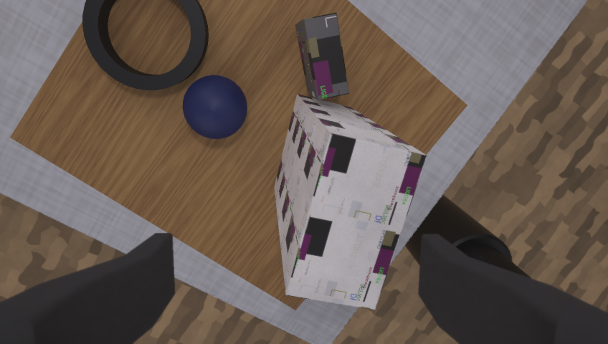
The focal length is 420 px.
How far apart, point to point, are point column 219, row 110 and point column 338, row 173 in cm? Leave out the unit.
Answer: 16.3
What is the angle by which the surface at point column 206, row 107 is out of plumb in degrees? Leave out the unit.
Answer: 79
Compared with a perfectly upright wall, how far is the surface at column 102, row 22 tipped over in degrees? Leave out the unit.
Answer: 0
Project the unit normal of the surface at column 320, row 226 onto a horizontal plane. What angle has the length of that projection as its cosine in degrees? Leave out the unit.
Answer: 90
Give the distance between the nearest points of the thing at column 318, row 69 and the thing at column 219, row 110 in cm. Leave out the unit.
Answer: 5.8
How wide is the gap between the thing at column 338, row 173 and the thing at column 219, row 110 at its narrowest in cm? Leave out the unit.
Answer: 4.3
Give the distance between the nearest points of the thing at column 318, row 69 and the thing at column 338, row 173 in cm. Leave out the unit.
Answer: 0.5
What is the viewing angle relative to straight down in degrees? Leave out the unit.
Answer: 17
